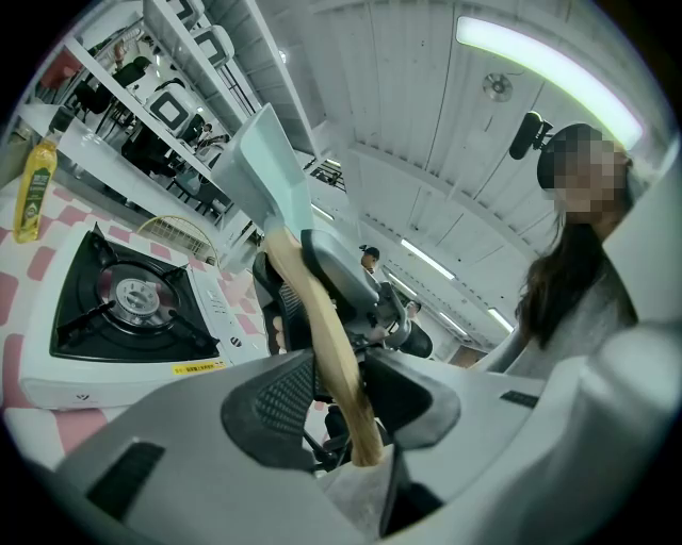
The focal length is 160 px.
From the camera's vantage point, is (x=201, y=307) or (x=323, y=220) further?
(x=323, y=220)

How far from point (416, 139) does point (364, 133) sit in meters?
0.816

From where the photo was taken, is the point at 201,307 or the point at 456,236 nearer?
the point at 201,307

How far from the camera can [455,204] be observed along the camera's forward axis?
1.694 meters

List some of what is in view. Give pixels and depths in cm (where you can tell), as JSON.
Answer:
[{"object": "handle", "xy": [325, 331], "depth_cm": 8.8}, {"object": "stove", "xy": [123, 303]}, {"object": "pan", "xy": [264, 177]}]

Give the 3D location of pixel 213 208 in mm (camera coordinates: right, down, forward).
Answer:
(-1555, -805, 1598)

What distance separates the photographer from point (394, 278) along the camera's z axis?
4747mm

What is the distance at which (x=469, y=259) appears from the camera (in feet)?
8.039

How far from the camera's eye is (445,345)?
4.147 m

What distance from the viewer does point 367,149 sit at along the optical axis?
207.2 centimetres

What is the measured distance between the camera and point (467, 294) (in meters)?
3.145

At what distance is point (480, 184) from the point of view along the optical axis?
1368mm

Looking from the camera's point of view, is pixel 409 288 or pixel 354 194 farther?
pixel 409 288

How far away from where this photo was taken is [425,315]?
4.423 metres

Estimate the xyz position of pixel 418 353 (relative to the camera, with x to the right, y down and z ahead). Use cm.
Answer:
(51.6, 53.5, 94.1)

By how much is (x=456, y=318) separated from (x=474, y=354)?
1440 millimetres

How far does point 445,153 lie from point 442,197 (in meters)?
0.550

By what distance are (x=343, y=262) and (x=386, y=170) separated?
286.2cm
